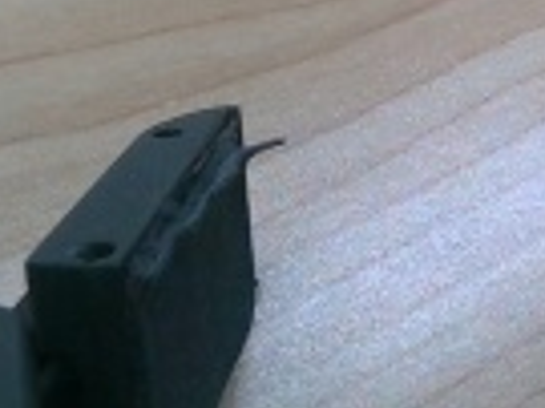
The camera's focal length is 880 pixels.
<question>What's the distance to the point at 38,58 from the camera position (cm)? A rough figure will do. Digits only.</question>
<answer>13</answer>
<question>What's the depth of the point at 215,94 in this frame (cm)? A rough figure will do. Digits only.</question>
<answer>13</answer>
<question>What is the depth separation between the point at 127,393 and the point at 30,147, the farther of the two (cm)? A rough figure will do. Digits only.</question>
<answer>5</answer>
